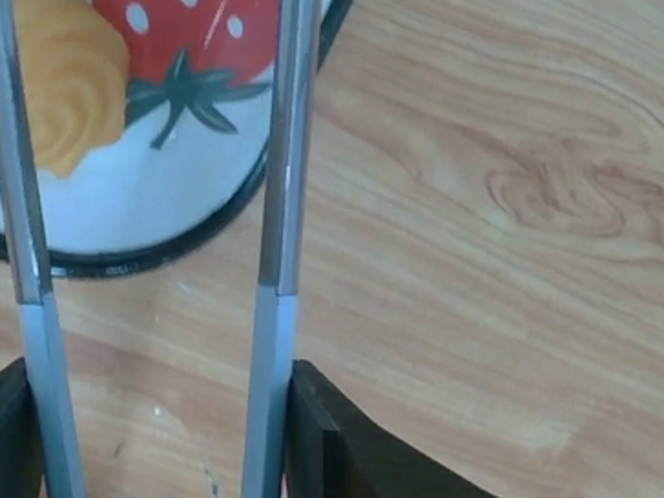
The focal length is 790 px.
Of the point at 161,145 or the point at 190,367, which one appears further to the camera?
the point at 190,367

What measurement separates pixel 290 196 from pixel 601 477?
194 millimetres

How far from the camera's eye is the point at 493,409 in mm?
256

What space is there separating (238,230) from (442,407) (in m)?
0.090

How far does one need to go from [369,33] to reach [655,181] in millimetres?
96

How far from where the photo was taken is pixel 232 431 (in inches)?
9.16

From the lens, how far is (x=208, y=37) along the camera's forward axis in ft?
0.587

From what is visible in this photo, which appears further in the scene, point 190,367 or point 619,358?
point 619,358

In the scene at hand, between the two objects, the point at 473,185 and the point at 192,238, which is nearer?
the point at 192,238

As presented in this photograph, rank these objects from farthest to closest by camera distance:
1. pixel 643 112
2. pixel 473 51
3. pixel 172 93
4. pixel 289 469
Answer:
pixel 643 112 → pixel 473 51 → pixel 172 93 → pixel 289 469

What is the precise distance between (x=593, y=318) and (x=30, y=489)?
182 mm

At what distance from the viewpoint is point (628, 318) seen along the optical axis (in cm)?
25.4

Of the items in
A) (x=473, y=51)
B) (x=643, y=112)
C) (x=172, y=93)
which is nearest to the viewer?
(x=172, y=93)

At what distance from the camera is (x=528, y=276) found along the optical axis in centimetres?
23.8

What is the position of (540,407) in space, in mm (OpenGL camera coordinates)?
(64, -50, -261)

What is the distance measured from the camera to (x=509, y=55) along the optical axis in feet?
0.682

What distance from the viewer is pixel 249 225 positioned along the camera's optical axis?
20.7cm

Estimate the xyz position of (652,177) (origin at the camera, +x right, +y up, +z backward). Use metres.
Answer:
(0.087, 0.019, -0.235)

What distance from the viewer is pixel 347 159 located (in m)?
0.207

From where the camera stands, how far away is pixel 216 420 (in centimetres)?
22.9

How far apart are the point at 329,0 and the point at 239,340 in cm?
9.6

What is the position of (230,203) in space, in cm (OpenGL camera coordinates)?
(-2.4, 1.1, -18.4)

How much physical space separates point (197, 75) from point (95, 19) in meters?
0.027
